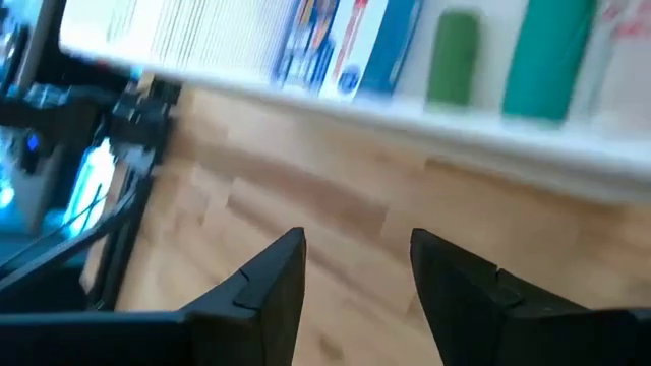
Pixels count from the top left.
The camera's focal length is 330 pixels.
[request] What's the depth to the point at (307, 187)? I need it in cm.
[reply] 36.7
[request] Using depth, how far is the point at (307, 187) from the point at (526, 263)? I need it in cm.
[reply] 21.9
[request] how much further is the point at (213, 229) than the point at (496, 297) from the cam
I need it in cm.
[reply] 40.1
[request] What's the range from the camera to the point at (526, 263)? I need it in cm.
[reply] 23.3
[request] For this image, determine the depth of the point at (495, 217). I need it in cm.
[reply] 24.9
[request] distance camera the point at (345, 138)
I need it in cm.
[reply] 34.4
